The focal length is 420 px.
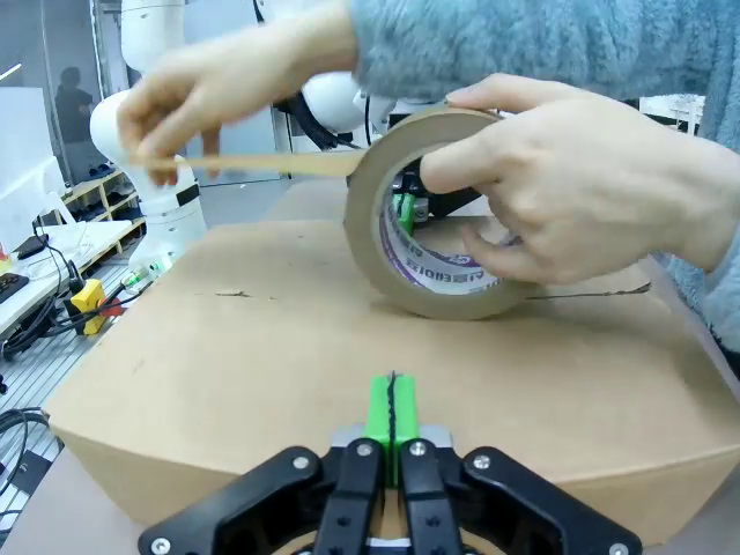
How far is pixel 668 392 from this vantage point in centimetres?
15.4

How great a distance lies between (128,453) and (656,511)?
247mm

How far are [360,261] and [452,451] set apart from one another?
128 mm

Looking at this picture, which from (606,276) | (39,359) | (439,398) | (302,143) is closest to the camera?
(439,398)

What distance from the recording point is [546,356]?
18.9cm

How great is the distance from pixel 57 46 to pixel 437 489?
144.39 inches

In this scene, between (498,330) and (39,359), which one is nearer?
(498,330)

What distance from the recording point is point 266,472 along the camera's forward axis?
3.74 inches

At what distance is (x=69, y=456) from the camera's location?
0.255 metres

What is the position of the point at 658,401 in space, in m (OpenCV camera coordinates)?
(0.130, 0.051, 0.151)

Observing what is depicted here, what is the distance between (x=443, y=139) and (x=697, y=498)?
0.727 ft

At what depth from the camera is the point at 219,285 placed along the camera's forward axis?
273 mm

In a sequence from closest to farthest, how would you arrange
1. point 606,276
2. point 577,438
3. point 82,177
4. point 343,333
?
point 577,438 → point 343,333 → point 606,276 → point 82,177

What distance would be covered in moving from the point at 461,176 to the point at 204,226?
669 mm

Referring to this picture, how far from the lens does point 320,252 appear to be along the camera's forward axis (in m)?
0.305

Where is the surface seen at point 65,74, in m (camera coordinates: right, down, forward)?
(-2.373, -1.660, 2.253)

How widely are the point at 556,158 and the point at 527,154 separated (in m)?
0.012

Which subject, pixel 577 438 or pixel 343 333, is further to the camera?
pixel 343 333

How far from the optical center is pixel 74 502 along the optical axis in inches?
8.65

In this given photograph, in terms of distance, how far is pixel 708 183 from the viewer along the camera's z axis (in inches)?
4.80

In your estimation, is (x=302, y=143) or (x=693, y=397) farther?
(x=302, y=143)

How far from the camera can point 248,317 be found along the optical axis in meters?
0.237

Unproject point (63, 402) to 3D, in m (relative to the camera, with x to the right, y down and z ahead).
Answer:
(-0.164, 0.061, 0.171)
